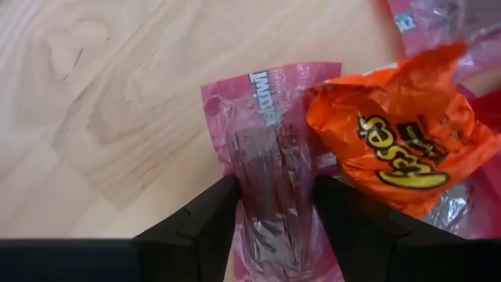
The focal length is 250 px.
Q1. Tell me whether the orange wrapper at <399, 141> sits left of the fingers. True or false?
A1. false

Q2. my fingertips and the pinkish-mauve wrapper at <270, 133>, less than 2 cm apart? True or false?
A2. false

